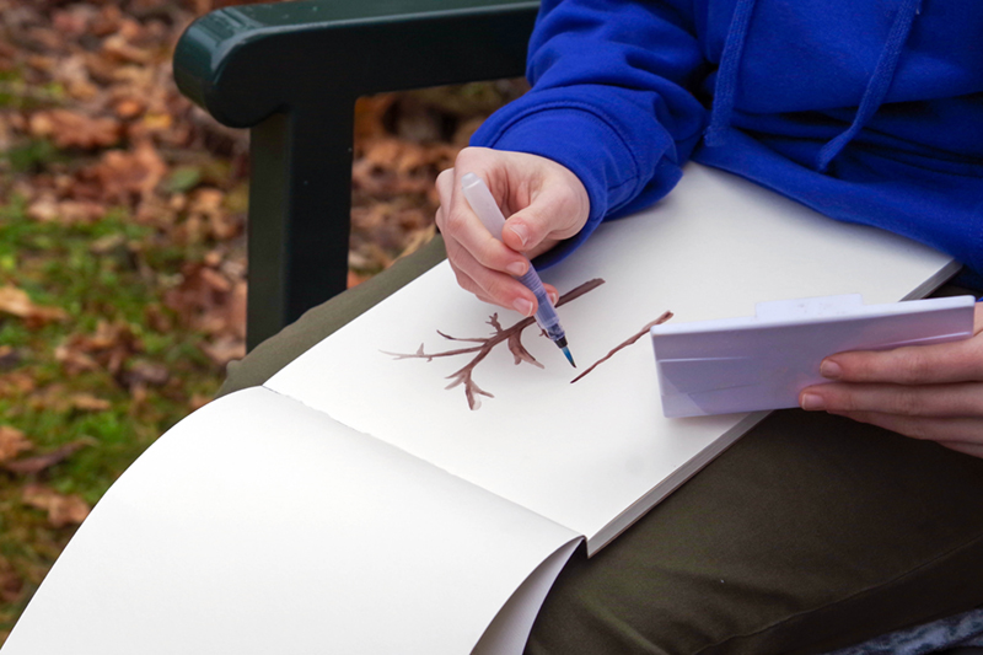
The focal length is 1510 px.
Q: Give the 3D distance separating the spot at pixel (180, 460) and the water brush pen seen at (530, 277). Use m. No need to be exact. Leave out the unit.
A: 0.24
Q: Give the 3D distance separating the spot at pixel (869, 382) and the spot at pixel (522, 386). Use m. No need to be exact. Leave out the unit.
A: 0.21
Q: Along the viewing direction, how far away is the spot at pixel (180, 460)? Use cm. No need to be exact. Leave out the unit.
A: 88
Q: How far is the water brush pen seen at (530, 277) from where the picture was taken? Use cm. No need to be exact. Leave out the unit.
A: 93
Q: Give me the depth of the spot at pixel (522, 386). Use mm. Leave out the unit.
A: 927
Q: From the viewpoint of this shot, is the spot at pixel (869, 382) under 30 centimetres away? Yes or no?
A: No
